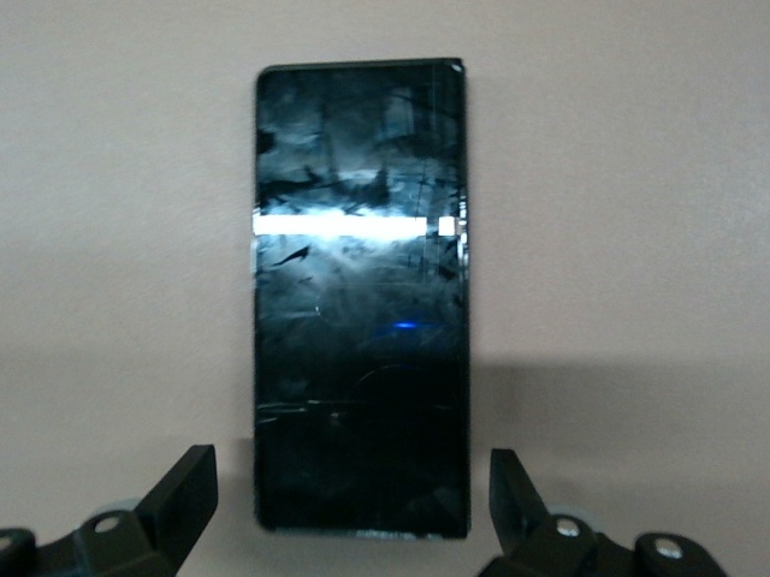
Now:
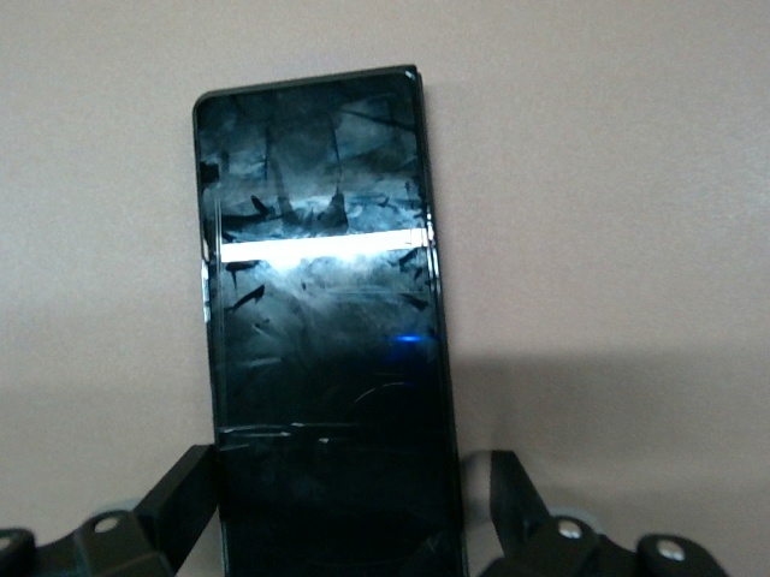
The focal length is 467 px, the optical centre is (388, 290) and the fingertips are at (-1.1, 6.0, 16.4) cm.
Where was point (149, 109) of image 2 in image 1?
[211, 77]
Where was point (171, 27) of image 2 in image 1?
[236, 1]
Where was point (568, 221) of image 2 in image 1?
[585, 213]
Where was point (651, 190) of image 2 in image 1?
[661, 191]
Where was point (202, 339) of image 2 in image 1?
[247, 291]
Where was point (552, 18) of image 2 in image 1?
[587, 25]
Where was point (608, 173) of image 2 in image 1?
[624, 172]
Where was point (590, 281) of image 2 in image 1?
[599, 268]
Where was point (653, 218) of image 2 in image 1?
[661, 216]
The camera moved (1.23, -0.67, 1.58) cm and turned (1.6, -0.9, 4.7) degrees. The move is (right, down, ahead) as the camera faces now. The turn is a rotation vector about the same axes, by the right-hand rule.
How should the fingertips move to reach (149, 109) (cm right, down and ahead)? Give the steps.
Match in image 1: (211, 77)
Lens distortion: small
Without the rotation = (211, 77) rotated by (-1.6, 0.9, -4.7) degrees = (205, 108)
Parallax in x = 205 - 149 = 56 px
Pixels from centre = 205 - 388 = -183 px
Depth = (focal length * move right - pixels from centre * move ahead) / parallax = (467 * 1.23 - (-183) * 1.58) / 56 = (574.41 - (-289.14)) / 56 = 863.55 / 56 = 15.4 cm
Right of the camera = (x - centre x) * depth / focal length = (149 - 388) * 15.4 / 467 = -7.9 cm
Down from the camera = (y - centre y) * depth / focal length = (109 - 290) * 15.4 / 467 = -6.0 cm
From the fingertips = (right, down, depth) - fingertips = (-7.9, -6.0, 15.4) - (-1.1, 6.0, 16.4) = (-6.8, -12.0, -1.0) cm
Would the fingertips close on that exact spot? no
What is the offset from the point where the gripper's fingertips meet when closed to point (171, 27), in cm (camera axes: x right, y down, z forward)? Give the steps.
Match in image 1: (236, 1)
Lens distortion: small
Without the rotation = (236, 1) rotated by (-1.6, 0.9, -4.7) degrees = (224, 33)
Parallax in x = 224 - 171 = 53 px
Pixels from centre = 224 - 388 = -164 px
Depth = (focal length * move right - pixels from centre * move ahead) / parallax = (467 * 1.23 - (-164) * 1.58) / 53 = (574.41 - (-259.12)) / 53 = 833.53 / 53 = 15.7 cm
Right of the camera: about -7.4 cm
Down from the camera: about -9.0 cm
From the fingertips = (right, down, depth) - fingertips = (-7.4, -9.0, 15.7) - (-1.1, 6.0, 16.4) = (-6.3, -15.0, -0.7) cm
Would the fingertips close on that exact spot? no
